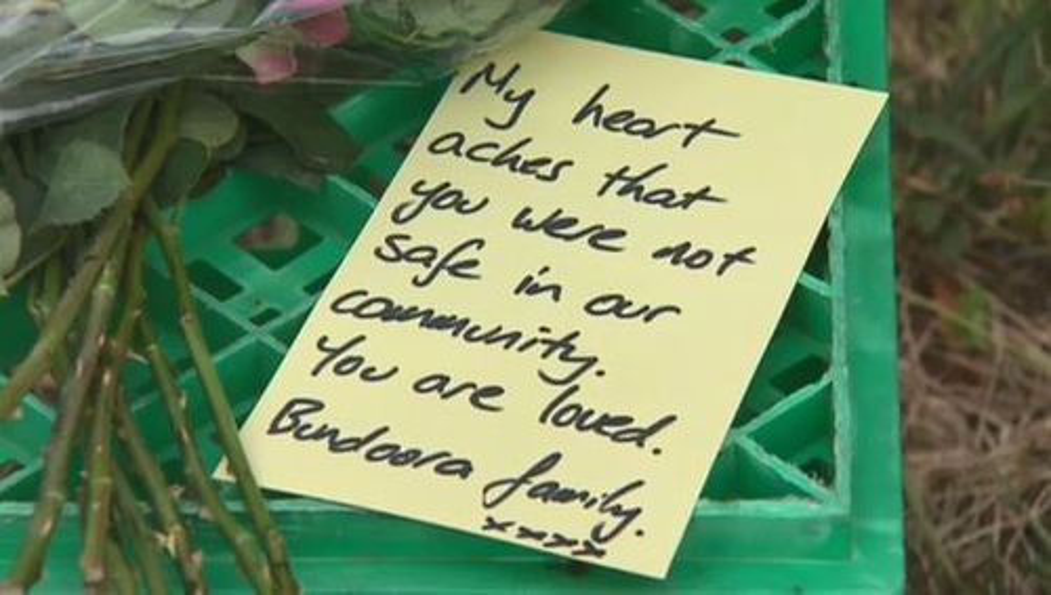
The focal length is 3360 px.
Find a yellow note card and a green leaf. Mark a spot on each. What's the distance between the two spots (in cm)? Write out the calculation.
Yellow note card: at (564, 299), depth ≈ 89.5 cm
Green leaf: at (301, 129), depth ≈ 92.5 cm
Offset in the image plane ≈ 8.6 cm
Depth offset = 92.5 − 89.5 = 3.0 cm
Total distance = √(offset in the image plane² + depth offset²) = √(8.6² + 3.0²) = 9.1 cm
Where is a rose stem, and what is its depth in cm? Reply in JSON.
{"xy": [106, 421], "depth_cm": 85.5}
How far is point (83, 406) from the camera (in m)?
0.858
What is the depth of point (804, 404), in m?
0.881
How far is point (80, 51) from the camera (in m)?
0.881
